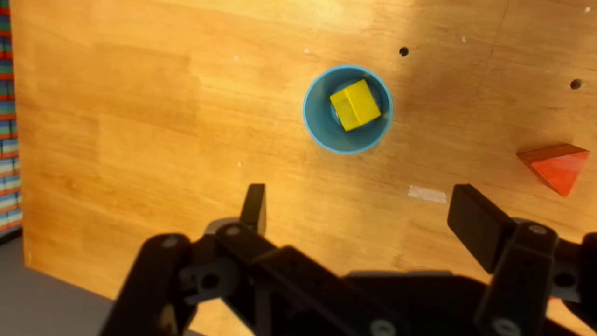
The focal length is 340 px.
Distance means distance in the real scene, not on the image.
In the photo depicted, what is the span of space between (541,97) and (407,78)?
13.0 centimetres

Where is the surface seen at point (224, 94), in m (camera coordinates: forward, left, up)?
(0.436, 0.097, 0.096)

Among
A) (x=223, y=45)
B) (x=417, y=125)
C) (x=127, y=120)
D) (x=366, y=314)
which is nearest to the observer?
(x=366, y=314)

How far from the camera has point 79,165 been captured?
532 mm

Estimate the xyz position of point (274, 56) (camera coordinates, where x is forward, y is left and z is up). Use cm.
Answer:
(40.7, 3.1, 13.4)

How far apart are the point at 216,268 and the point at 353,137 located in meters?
0.279

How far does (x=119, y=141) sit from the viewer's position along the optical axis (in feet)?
1.641

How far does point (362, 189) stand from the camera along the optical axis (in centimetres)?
41.3

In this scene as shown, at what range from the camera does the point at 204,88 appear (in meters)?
0.443

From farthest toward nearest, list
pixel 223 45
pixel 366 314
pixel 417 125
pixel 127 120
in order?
pixel 127 120 → pixel 223 45 → pixel 417 125 → pixel 366 314

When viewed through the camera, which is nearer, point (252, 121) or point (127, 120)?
point (252, 121)

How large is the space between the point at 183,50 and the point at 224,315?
1.260 ft

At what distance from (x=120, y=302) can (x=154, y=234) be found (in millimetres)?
479

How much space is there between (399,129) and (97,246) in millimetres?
506

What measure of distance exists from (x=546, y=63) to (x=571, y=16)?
0.146 ft

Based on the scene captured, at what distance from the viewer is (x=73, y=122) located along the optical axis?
0.516 metres

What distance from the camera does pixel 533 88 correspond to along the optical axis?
13.42 inches

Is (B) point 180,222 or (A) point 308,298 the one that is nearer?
(A) point 308,298

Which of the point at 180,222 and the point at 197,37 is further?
the point at 180,222

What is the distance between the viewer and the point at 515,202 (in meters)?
0.369

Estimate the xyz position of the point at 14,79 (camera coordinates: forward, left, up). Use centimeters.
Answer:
(52.9, 44.1, 13.9)

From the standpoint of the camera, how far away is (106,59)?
47.4 centimetres

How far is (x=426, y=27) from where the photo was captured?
0.355m
